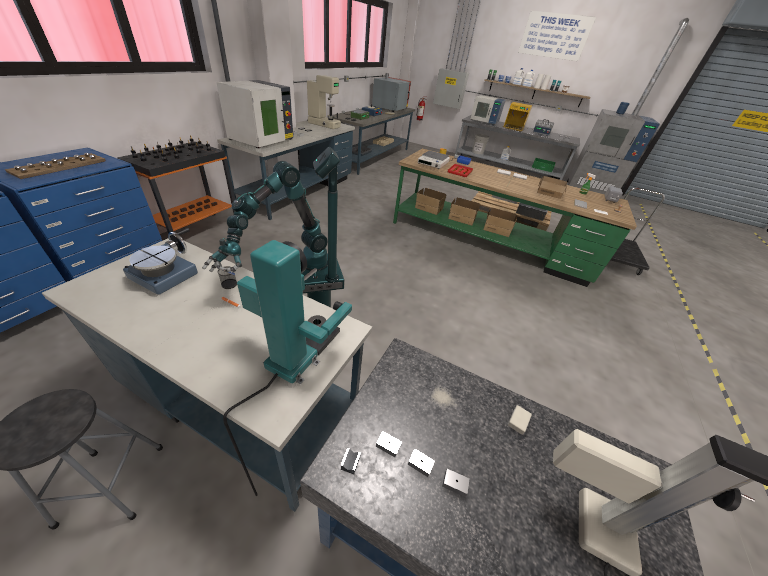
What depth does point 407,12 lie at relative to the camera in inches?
251.73

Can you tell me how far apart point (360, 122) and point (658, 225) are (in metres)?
5.438

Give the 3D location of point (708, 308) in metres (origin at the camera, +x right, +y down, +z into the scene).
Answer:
(3.760, 0.238, 3.582)

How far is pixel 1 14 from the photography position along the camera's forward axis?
9.545 feet

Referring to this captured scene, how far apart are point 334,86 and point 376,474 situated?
4.792 m

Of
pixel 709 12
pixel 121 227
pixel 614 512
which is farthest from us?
pixel 709 12

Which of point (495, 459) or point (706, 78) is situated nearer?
point (495, 459)

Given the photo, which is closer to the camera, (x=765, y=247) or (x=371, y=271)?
(x=371, y=271)

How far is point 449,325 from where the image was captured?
289.3 cm

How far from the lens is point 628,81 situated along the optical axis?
5547mm

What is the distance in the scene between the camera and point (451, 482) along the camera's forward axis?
41.37 inches

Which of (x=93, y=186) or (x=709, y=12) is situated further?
(x=709, y=12)

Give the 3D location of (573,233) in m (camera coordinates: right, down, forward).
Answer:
(2.051, -0.590, 3.345)

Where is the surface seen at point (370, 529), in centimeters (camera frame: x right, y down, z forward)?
(-4.2, 74.6, 95.5)

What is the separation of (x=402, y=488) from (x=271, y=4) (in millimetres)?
4743

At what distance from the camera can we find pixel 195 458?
180.6 cm

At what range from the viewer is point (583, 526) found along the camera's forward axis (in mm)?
986

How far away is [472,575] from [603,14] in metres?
7.828

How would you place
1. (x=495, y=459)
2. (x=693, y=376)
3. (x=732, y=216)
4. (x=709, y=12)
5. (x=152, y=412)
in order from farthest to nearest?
(x=732, y=216) > (x=709, y=12) > (x=693, y=376) > (x=152, y=412) > (x=495, y=459)

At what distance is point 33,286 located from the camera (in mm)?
2220

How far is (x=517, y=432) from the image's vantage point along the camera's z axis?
49.12 inches

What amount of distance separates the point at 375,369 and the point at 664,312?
374.2cm

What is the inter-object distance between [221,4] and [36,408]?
155.62 inches
